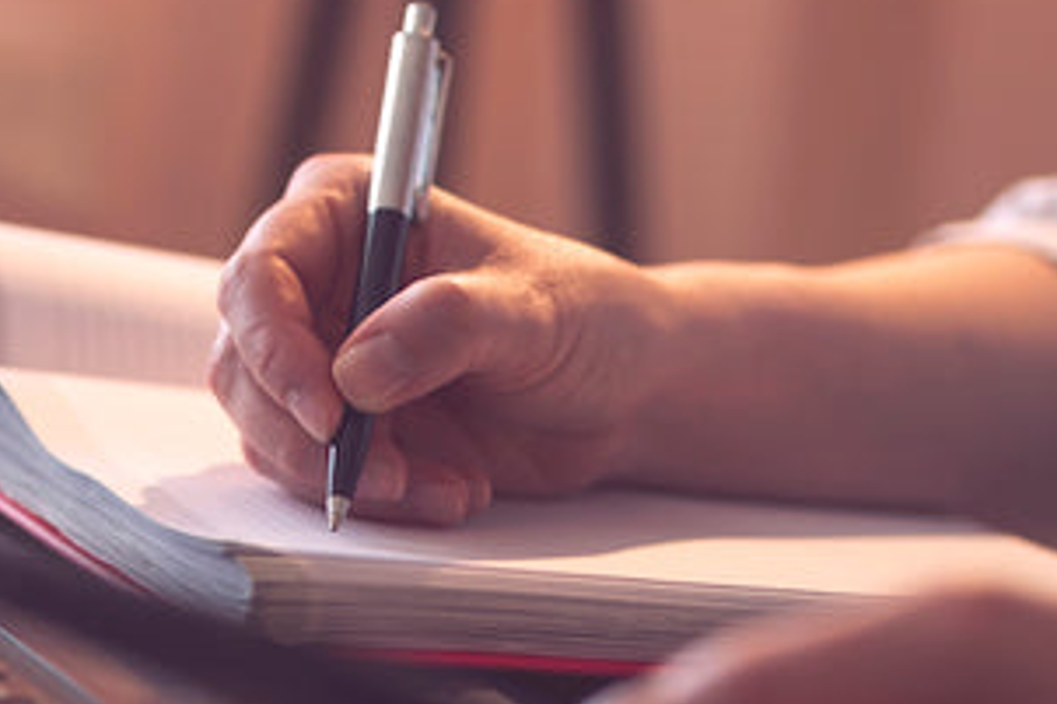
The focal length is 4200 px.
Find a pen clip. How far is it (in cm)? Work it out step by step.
Position in the image: (428, 131)
Edge pixels: (414, 222), (442, 47)
Size in the image = sqrt((442 - 414)**2 + (222 - 47)**2) = 177 px
Real size ~ 4.4 cm
Distance from the camera = focal length * real size / size in the image = 4200 * 4.4 / 177 = 104.4 cm
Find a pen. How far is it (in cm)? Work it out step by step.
Position in the image: (393, 218)
Edge pixels: (330, 527), (428, 8)
Size in the image = sqrt((428 - 330)**2 + (527 - 8)**2) = 528 px
Real size ~ 13.0 cm
Distance from the camera = focal length * real size / size in the image = 4200 * 13.0 / 528 = 103.4 cm
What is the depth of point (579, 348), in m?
1.049
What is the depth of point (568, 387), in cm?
104.9
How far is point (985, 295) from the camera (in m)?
1.191
